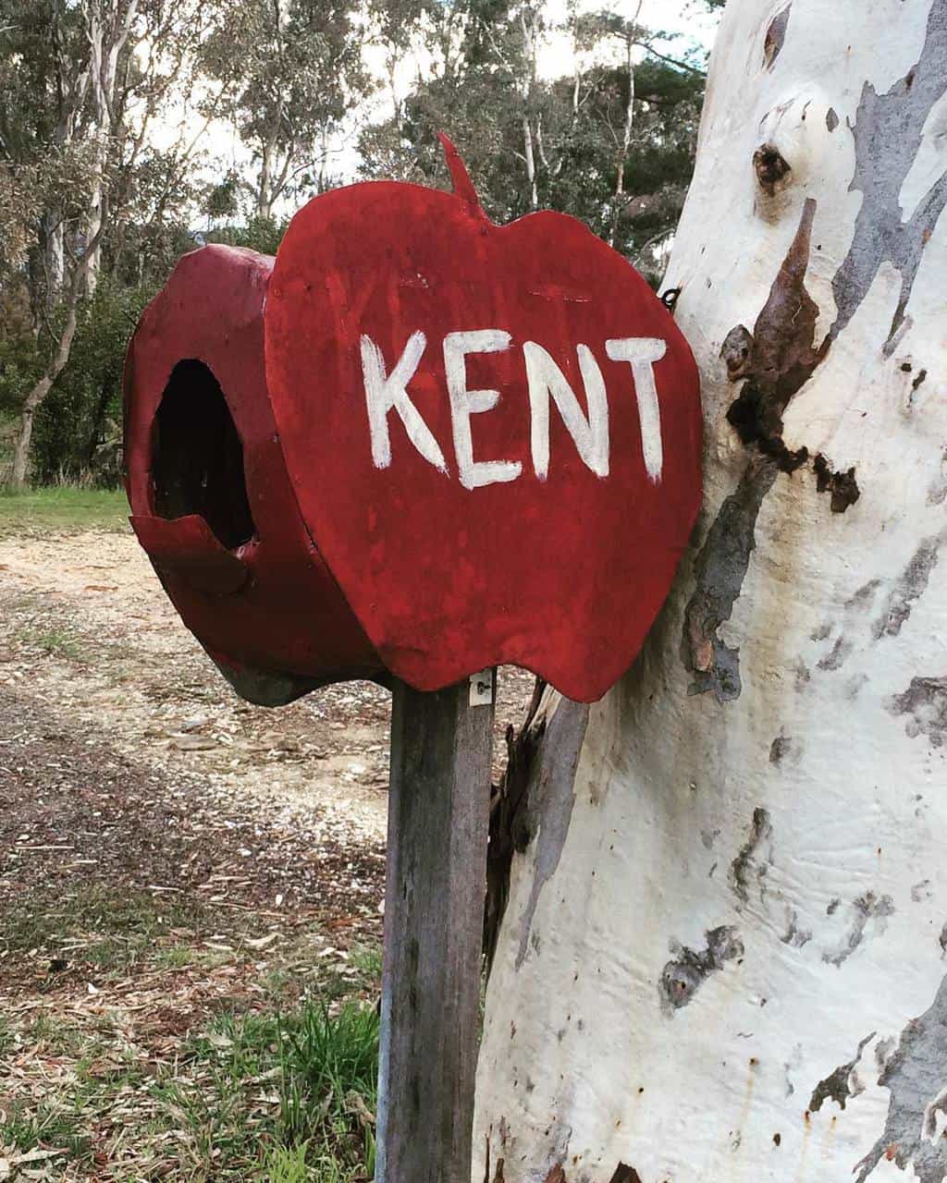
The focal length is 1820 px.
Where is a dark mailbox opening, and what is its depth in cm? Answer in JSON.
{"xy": [199, 457], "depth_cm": 153.7}
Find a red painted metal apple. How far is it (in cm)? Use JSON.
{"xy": [482, 430], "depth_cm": 129.4}
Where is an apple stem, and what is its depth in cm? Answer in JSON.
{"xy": [460, 176], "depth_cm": 132.0}
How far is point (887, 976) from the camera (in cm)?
132.1
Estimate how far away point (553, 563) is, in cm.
133.2
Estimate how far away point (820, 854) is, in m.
1.34
